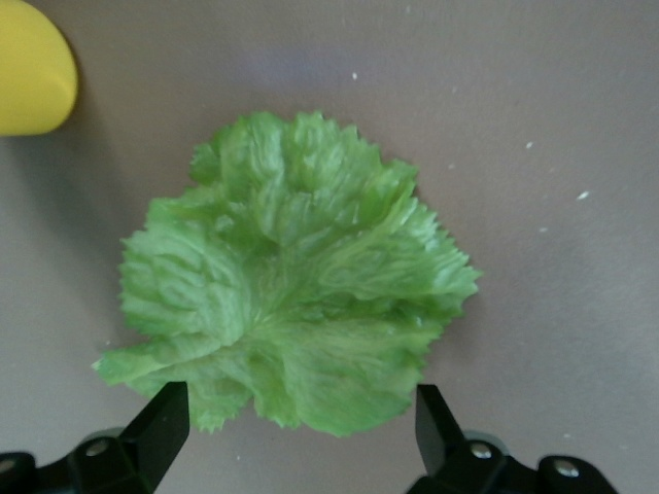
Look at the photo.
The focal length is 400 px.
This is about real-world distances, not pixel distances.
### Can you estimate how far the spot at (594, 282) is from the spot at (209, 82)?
14.9 cm.

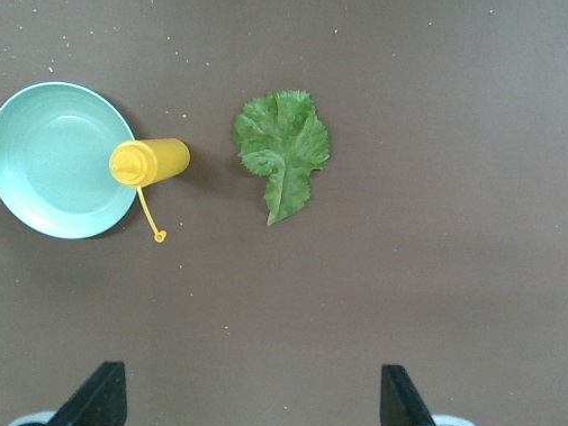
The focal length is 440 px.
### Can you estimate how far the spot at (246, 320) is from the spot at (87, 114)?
34.6 cm.

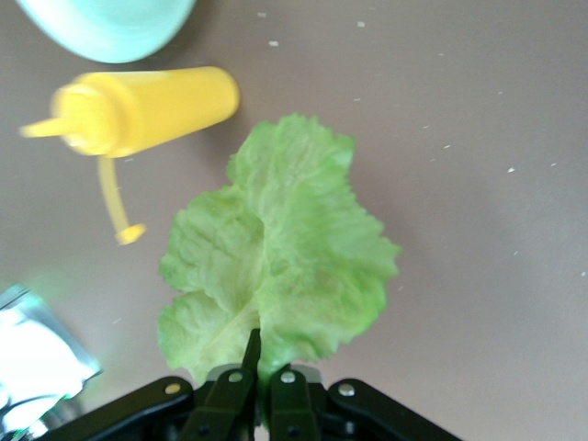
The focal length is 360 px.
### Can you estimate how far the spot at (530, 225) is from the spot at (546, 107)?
9.4 cm.

